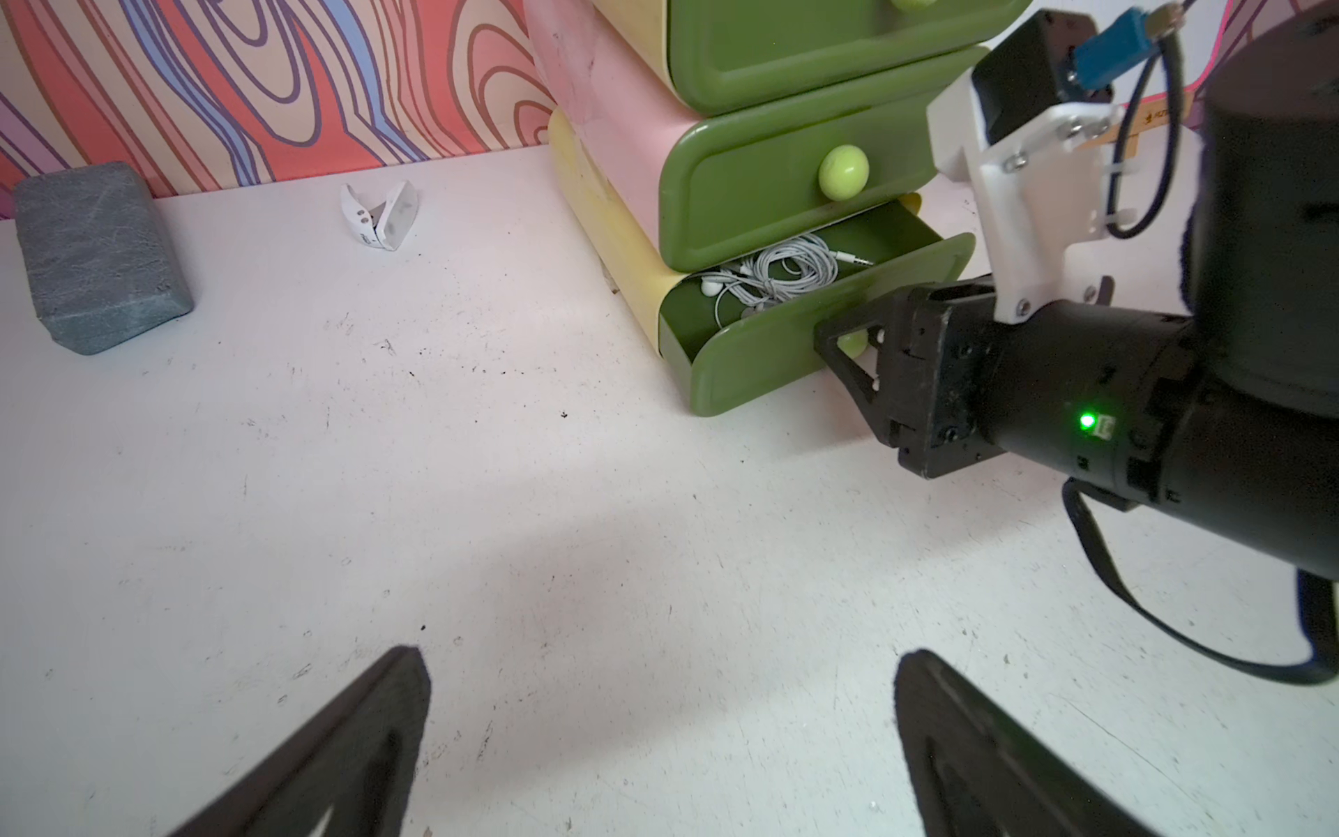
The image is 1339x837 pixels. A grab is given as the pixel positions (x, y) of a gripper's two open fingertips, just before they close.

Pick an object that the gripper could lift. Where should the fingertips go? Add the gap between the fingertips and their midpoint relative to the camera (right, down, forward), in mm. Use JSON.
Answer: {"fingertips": [[341, 236], [435, 202]], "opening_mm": 75, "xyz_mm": [-227, -144, 376]}

